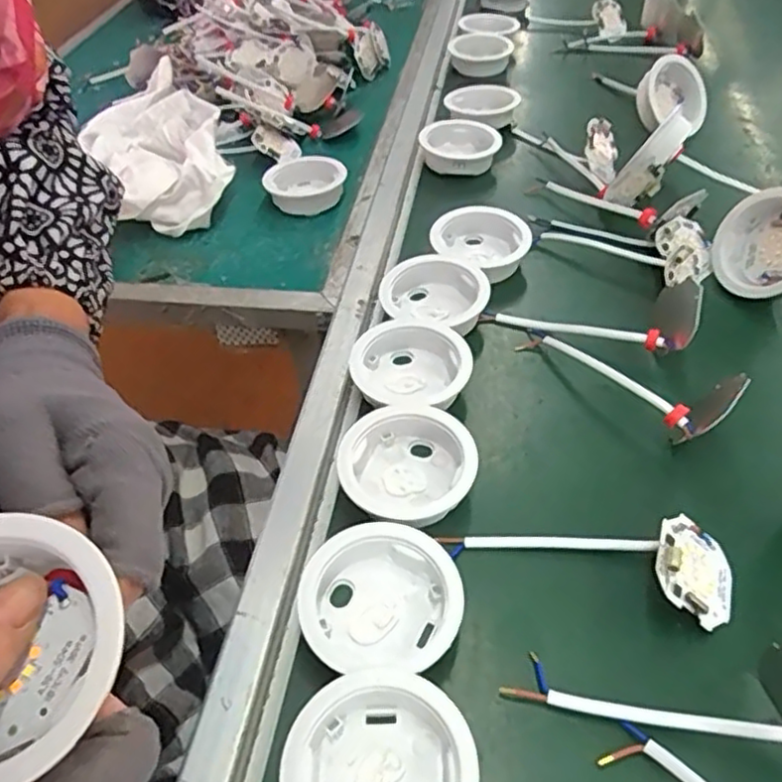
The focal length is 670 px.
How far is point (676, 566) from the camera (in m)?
0.31
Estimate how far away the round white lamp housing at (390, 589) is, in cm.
30.8
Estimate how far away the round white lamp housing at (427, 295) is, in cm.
46.0
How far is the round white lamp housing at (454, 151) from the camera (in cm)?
60.8
